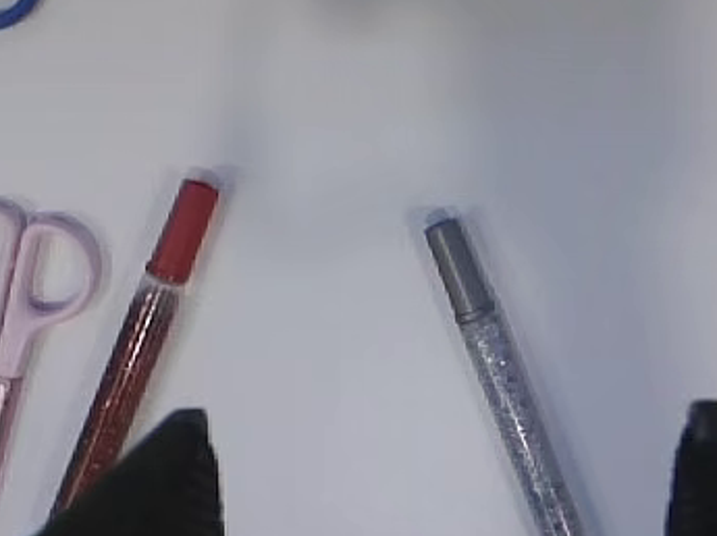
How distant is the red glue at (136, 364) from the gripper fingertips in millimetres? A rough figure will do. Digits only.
233
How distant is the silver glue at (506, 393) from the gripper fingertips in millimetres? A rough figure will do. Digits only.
210
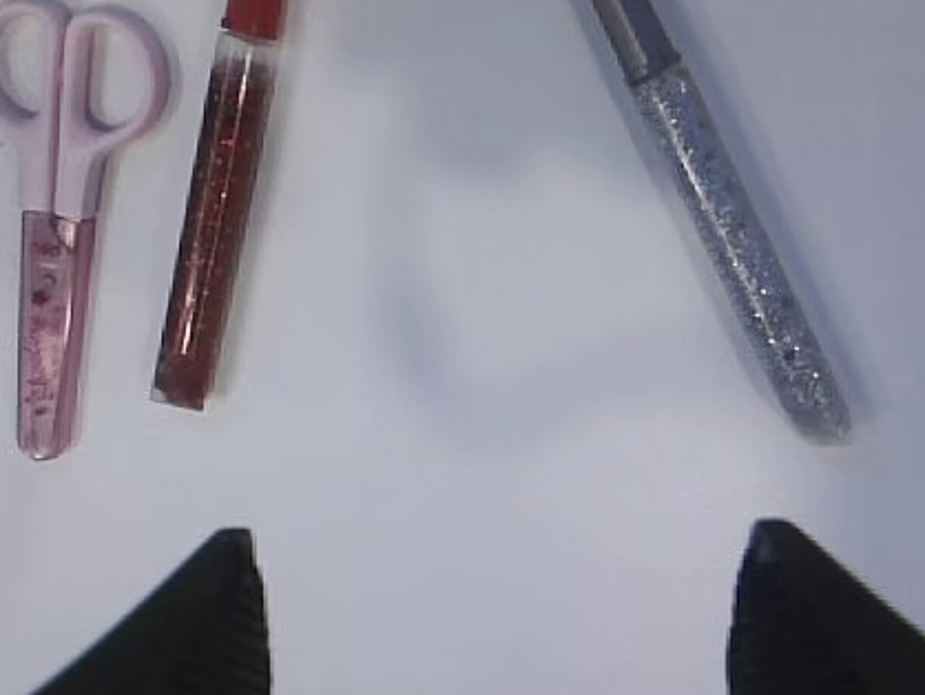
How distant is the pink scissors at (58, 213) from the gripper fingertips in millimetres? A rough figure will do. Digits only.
210
